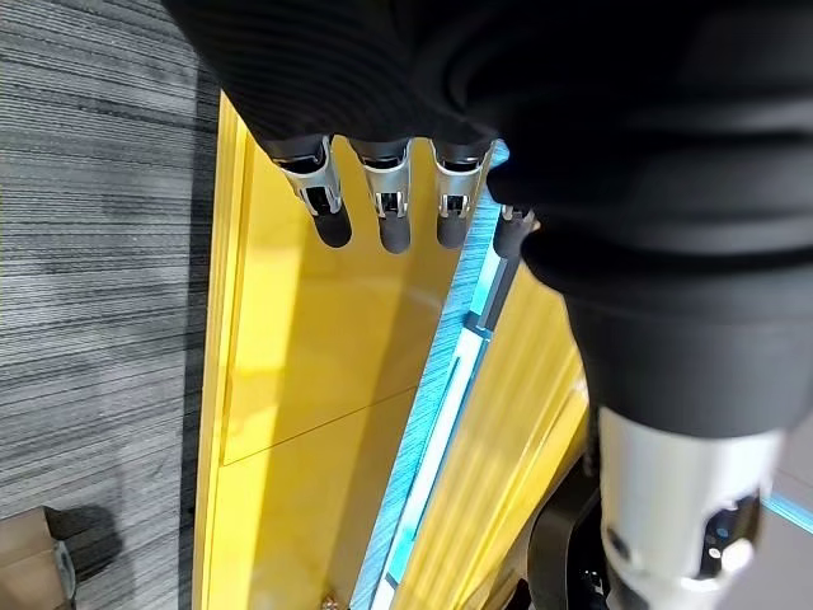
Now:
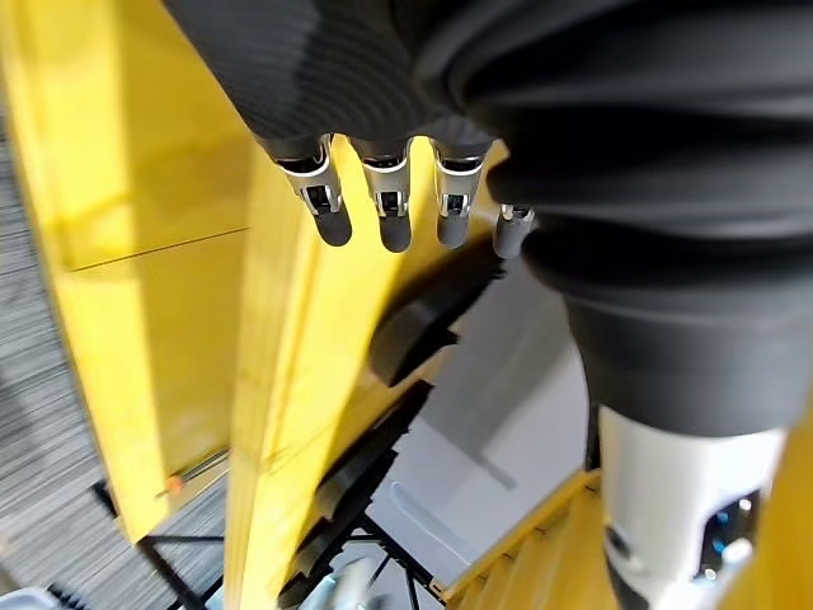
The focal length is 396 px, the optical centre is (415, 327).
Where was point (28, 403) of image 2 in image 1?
[138, 569]
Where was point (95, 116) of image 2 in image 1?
[274, 347]
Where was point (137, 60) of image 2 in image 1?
[310, 306]
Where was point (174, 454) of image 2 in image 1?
out of view
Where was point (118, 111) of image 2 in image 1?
[290, 341]
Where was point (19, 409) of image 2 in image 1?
[130, 575]
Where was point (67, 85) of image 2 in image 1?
[261, 330]
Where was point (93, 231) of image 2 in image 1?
[249, 430]
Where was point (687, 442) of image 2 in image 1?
on the gripper
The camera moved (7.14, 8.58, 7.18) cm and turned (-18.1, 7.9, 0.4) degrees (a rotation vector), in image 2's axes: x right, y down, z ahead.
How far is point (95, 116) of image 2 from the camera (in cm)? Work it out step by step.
Match in image 1: (274, 347)
Lens distortion: small
Without the rotation = (274, 347) rotated by (18.1, -7.9, -0.4) degrees = (202, 218)
Parallax in x = 202 - 95 = 107 px
Pixels from centre = 202 - 415 = -213 px
Depth = (focal length * move right - pixels from centre * move ahead) / parallax = (396 * 7.14 - (-213) * 7.18) / 107 = (2827.44 - (-1529.34)) / 107 = 4356.78 / 107 = 40.7 cm
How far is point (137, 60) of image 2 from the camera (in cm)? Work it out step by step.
Match in image 1: (310, 306)
Lens distortion: small
Without the rotation = (310, 306) rotated by (18.1, -7.9, -0.4) degrees = (238, 170)
Parallax in y = 170 - 60 = 110 px
Pixels from centre = 170 - 327 = -157 px
Depth = (focal length * move down - pixels from centre * move ahead) / parallax = (396 * 8.58 - (-157) * 7.18) / 110 = (3397.68 - (-1127.26)) / 110 = 4524.94 / 110 = 41.1 cm
